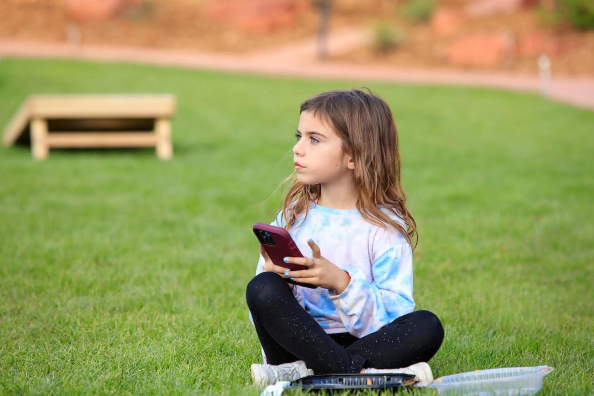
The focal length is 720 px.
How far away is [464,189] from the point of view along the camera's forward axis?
7191mm

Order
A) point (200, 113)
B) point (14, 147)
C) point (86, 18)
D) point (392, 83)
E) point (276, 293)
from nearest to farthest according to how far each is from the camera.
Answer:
point (276, 293), point (14, 147), point (200, 113), point (392, 83), point (86, 18)

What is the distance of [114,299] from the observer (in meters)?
3.97

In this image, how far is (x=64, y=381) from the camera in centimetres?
280

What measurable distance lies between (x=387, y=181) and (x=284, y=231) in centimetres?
61

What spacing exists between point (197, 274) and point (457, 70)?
1588 centimetres

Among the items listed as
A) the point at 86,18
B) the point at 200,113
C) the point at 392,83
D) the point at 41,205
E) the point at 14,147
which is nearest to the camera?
the point at 41,205

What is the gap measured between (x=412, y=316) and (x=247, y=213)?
3.65 meters

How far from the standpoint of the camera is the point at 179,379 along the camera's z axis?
283 cm

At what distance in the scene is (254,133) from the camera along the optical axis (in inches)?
422

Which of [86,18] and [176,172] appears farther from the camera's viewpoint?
[86,18]

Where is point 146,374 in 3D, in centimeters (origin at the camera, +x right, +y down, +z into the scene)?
(-60, 71, 289)

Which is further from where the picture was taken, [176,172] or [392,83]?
[392,83]

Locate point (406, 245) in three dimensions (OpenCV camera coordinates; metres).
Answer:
(0.42, 0.18, 2.79)

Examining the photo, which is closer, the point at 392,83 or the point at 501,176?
the point at 501,176

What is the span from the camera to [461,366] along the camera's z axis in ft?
10.1

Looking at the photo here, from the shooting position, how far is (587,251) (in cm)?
532

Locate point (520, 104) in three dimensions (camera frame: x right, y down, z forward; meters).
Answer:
(4.23, -1.77, 13.66)

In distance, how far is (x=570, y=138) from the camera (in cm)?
1041

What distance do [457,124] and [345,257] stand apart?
30.8ft

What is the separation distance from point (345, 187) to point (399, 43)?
1912cm

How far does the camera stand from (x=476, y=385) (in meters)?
2.57

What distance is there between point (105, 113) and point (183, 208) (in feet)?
9.10
